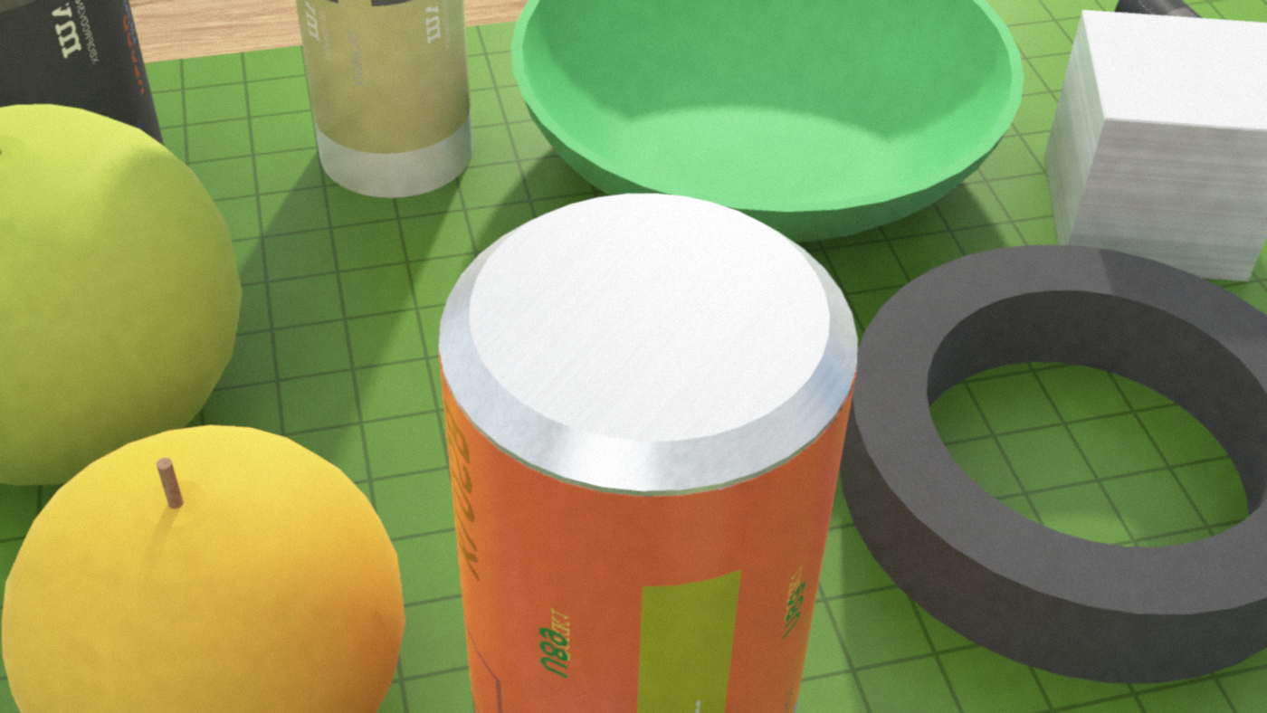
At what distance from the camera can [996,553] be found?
11.95 inches

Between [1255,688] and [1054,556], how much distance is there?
0.170ft

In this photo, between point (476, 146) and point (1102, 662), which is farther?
point (476, 146)

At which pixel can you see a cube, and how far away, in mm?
[1164, 141], 370 mm

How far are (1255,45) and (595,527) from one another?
284mm

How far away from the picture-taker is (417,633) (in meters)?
0.316

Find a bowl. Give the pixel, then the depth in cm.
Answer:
[772, 101], 44.4 cm

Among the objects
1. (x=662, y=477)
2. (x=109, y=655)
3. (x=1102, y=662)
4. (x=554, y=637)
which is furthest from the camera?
(x=1102, y=662)

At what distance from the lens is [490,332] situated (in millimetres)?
187

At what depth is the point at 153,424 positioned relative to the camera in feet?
1.041

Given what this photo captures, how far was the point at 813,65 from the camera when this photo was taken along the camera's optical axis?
0.455 m

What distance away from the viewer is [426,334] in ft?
1.241

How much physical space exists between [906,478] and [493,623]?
132 millimetres

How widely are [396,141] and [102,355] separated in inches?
4.92

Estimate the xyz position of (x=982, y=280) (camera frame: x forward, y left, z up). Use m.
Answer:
(0.361, -0.082, 0.018)

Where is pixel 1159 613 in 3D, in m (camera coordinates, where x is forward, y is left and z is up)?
(0.294, -0.101, -0.049)

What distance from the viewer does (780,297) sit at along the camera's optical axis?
19.3 cm

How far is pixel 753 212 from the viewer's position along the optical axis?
1.191ft
